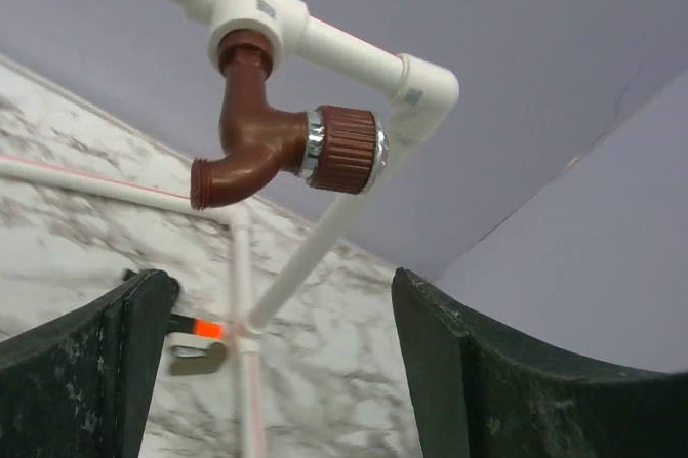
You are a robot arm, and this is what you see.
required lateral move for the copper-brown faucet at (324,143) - Right.
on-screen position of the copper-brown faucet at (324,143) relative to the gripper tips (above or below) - Above.
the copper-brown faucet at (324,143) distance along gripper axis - 2.3 inches.
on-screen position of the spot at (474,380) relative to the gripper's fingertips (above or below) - Below.
